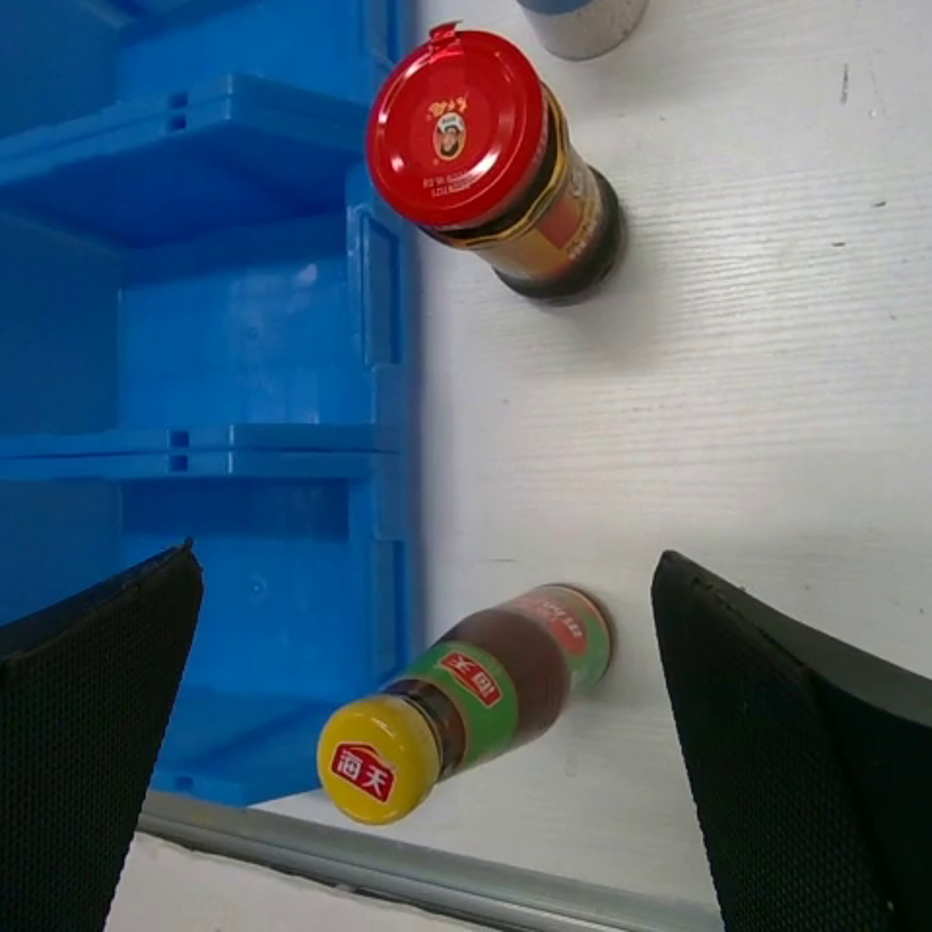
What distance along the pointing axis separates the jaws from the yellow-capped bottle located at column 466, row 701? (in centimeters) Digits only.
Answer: 1
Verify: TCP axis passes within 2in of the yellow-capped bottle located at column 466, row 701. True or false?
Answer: False.
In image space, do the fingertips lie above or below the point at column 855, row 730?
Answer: Above.
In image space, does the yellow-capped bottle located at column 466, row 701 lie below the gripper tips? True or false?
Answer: True.
